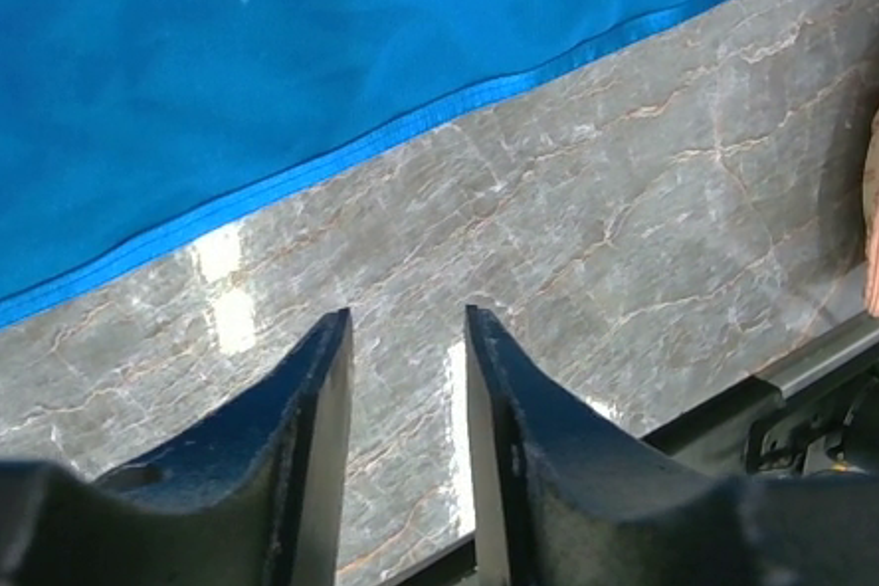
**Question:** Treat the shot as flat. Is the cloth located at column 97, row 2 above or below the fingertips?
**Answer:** above

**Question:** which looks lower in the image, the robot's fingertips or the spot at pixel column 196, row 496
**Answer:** the spot at pixel column 196, row 496

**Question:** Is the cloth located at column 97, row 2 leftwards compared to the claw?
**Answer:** yes

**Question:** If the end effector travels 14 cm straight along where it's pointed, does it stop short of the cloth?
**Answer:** no

